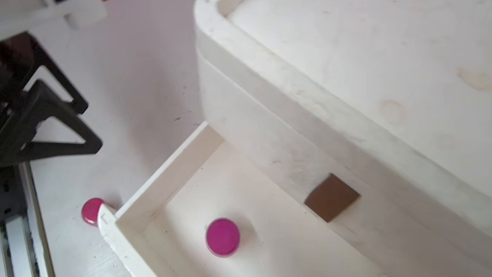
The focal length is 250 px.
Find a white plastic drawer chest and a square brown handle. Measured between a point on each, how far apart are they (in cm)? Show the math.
White plastic drawer chest: pixel (414, 56), depth ≈ 15.5 cm
Square brown handle: pixel (331, 196), depth ≈ 16.4 cm
Gap across the image ≈ 9.6 cm
Depth gap = 16.4 − 15.5 = 0.9 cm
Straight-line distance = √(gap across the image² + depth gap²) = √(9.6² + 0.9²) = 9.6 cm
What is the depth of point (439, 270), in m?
0.149
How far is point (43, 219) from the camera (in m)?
0.346
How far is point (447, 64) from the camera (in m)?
0.152
